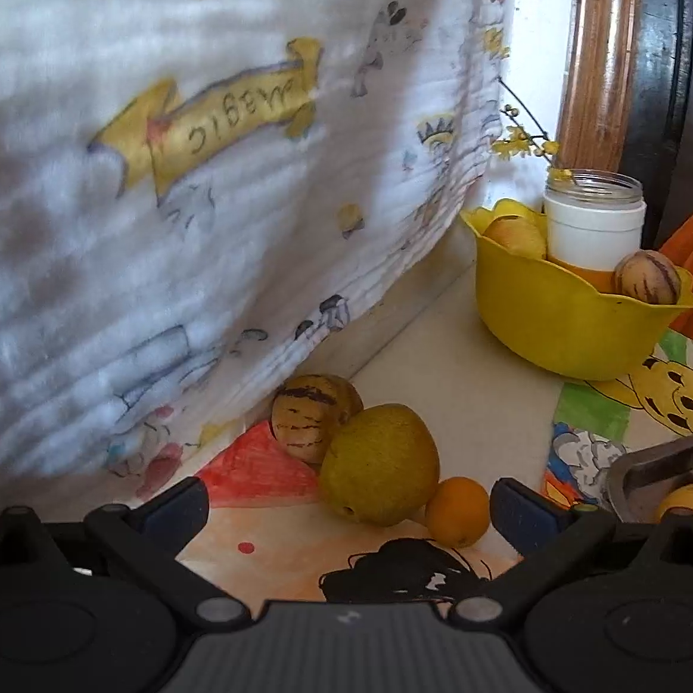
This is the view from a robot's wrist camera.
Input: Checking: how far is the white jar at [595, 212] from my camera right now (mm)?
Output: 256
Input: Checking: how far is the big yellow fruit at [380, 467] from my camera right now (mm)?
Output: 188
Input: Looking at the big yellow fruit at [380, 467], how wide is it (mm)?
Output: 53
